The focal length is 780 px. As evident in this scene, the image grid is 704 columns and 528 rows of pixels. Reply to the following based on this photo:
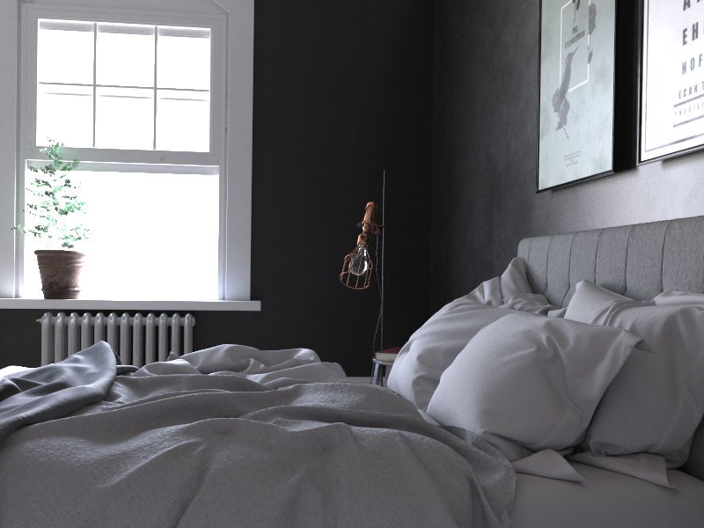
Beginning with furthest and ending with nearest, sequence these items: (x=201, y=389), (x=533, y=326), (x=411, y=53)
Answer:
1. (x=411, y=53)
2. (x=201, y=389)
3. (x=533, y=326)

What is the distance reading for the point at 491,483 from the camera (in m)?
1.95

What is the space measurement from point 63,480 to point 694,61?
2.21 metres

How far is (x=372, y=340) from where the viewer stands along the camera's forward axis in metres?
6.02

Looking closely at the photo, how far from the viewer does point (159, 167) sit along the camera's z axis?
5.76 metres

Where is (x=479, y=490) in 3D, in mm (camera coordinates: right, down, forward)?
(312, 556, 1902)

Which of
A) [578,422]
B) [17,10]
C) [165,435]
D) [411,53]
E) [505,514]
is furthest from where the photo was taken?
[411,53]

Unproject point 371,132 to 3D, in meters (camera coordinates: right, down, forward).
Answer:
(0.15, -1.01, 6.04)

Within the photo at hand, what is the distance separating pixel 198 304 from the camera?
5.55 m

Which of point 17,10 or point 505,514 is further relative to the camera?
point 17,10

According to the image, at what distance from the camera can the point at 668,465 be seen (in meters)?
2.16

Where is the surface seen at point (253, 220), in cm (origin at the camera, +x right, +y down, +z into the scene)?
(-74, -33, 590)

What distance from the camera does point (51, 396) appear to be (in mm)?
2257

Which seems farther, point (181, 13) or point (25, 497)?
point (181, 13)

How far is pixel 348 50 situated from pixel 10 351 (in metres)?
3.36

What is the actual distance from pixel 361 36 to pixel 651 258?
404 centimetres

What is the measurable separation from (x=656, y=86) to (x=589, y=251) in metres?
0.63

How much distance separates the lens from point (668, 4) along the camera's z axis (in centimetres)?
266

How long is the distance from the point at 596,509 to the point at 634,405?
0.35 metres

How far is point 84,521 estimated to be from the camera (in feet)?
5.64

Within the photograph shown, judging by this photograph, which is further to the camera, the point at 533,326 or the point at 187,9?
the point at 187,9

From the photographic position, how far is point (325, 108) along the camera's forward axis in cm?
599

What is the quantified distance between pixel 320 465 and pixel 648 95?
5.82 feet
